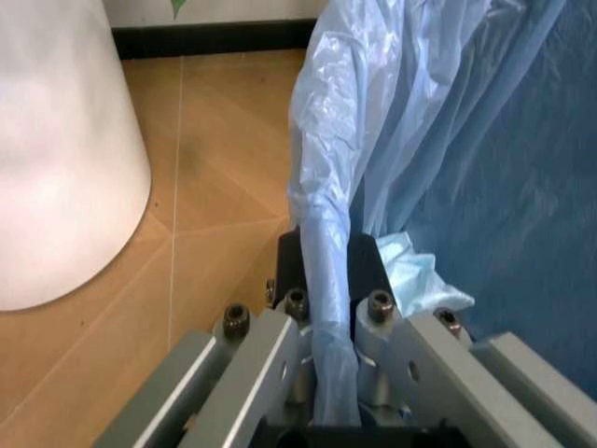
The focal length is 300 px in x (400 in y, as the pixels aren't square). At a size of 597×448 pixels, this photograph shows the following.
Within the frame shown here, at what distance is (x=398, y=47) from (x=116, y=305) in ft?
1.633

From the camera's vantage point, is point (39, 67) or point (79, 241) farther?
point (79, 241)

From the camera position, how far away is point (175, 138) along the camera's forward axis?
65.4 cm

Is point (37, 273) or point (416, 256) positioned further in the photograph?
point (37, 273)

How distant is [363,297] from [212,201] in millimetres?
520

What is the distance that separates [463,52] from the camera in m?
0.166

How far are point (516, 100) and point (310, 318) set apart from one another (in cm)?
16.8

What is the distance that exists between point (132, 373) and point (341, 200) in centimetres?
44.2

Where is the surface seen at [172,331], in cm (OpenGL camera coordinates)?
(-19.0, -12.1, -46.2)

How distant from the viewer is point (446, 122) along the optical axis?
191 millimetres

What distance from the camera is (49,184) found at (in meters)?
0.363

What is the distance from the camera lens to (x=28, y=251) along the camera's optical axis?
0.391 metres

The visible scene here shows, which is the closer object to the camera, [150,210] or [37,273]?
[37,273]

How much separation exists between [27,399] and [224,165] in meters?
0.411

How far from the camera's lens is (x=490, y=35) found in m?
0.161

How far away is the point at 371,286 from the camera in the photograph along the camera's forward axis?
0.104m

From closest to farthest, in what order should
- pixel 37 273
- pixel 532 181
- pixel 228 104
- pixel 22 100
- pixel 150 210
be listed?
1. pixel 532 181
2. pixel 22 100
3. pixel 37 273
4. pixel 150 210
5. pixel 228 104

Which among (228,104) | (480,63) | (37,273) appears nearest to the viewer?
(480,63)

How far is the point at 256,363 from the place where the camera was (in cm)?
7.4

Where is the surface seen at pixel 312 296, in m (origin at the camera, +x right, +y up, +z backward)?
(0.005, -0.017, -0.096)

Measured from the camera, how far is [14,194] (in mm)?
340

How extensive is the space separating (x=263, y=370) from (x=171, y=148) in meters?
0.639

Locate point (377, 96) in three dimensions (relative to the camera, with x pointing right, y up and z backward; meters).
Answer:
(0.037, 0.044, -0.136)
